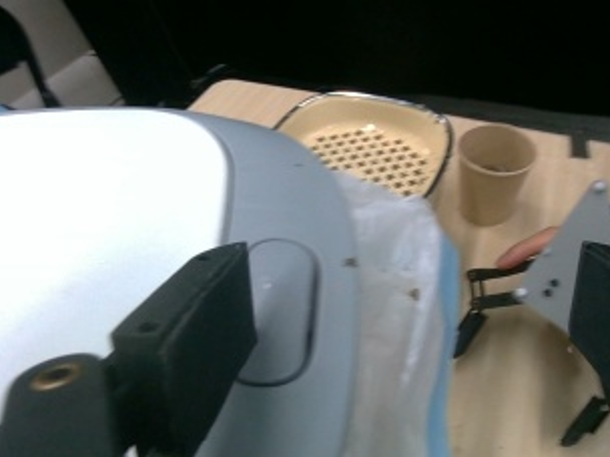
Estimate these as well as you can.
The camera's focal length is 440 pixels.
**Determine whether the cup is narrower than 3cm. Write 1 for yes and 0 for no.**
0

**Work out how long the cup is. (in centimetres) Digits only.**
10

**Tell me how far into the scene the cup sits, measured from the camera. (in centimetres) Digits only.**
44

